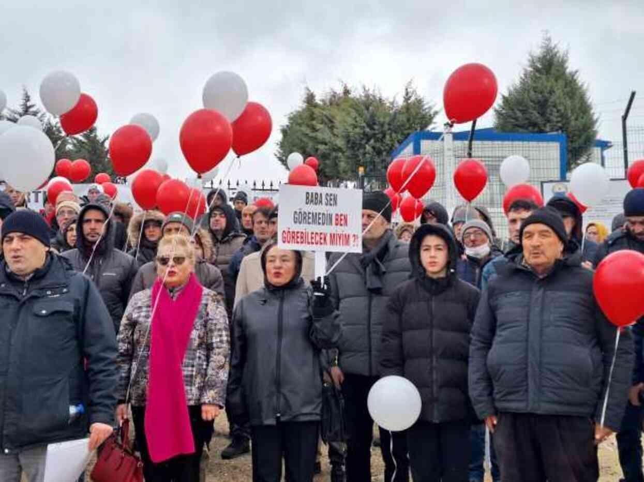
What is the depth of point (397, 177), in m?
7.441
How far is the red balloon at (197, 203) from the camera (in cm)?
636.7
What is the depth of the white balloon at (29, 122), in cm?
828.1
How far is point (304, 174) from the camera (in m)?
7.645
